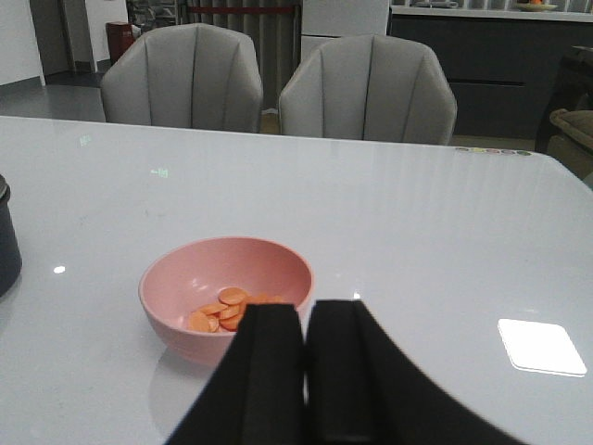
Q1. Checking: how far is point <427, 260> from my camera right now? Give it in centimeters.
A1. Roughly 51.0 cm from the viewpoint.

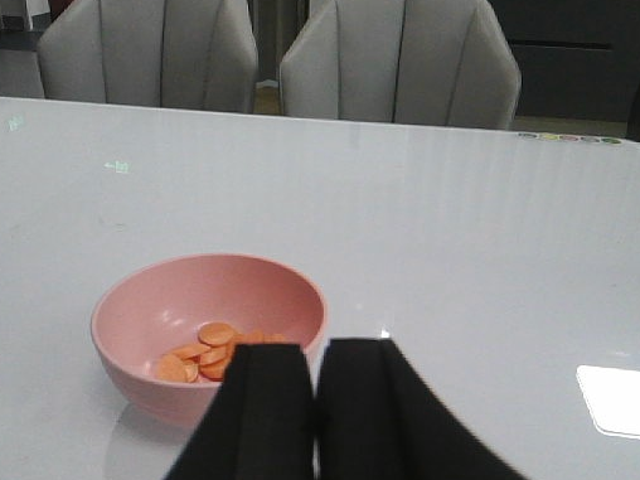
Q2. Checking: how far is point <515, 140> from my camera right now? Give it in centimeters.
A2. Roughly 86.7 cm from the viewpoint.

